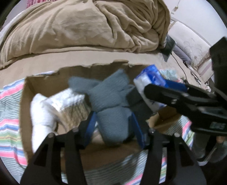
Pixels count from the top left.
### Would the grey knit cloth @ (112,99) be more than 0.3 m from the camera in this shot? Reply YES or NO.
NO.

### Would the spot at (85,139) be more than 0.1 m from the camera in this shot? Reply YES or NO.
NO.

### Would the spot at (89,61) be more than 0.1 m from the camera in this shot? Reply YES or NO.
YES.

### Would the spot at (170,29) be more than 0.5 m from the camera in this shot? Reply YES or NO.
YES.

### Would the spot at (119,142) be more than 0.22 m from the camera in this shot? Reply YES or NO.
NO.

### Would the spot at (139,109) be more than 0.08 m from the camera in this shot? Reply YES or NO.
YES.

